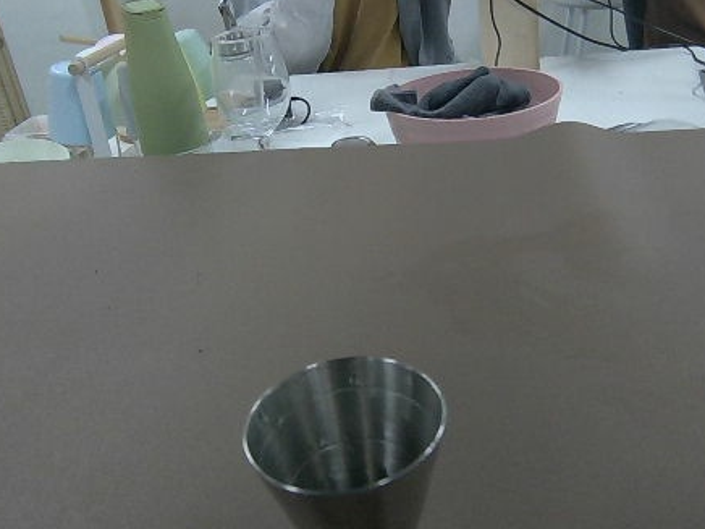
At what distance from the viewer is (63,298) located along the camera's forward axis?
0.495m

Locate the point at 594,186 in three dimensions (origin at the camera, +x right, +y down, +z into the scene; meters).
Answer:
(0.176, -0.057, 0.539)

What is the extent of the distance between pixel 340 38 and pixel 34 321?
1.047 m

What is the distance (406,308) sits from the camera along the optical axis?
428 millimetres

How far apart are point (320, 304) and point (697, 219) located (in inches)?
9.80

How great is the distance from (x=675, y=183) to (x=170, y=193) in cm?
39.7

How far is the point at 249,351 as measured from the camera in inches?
16.22

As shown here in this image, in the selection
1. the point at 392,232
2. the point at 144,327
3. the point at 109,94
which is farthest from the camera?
the point at 109,94

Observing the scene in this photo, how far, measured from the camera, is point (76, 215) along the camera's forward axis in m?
0.615

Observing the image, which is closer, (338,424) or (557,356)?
(338,424)

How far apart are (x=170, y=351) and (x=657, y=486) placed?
0.848 feet

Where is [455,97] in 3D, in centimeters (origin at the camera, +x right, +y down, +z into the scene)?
(10.8, -17.6, 78.2)

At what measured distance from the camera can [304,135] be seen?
1032mm

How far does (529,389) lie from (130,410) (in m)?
0.195

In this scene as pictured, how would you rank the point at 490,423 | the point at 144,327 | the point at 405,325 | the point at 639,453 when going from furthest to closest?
the point at 144,327 → the point at 405,325 → the point at 490,423 → the point at 639,453

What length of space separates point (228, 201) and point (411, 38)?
0.916 meters

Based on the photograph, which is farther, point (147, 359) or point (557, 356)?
point (147, 359)

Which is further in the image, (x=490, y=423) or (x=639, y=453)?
(x=490, y=423)

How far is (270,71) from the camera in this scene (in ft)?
2.625

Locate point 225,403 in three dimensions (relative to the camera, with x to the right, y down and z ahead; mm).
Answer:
(-62, 68, 375)

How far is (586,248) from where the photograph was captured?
18.19 inches

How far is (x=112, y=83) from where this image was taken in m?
0.894

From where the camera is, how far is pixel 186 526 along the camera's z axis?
30.8 centimetres
